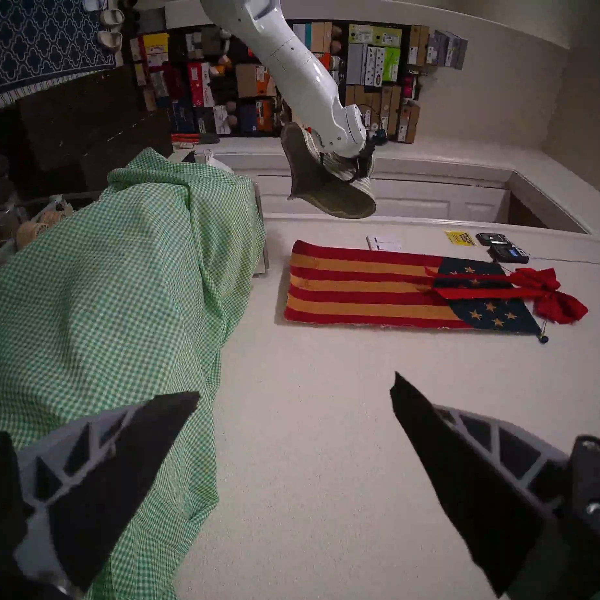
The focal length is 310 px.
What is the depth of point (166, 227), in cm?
43.8
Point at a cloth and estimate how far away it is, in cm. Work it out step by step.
Pixel: (336, 284)
Edges: (290, 280), (525, 306)
Span in the image = √((525 − 290)² + (306 − 280)²) = 236 px
Real span ≈ 71.7 cm
Distance = focal length × real span ÷ span in the image = 310 × 71.7 ÷ 236 = 94.2 cm
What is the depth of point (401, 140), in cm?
204.7
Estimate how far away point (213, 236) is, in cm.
57.5
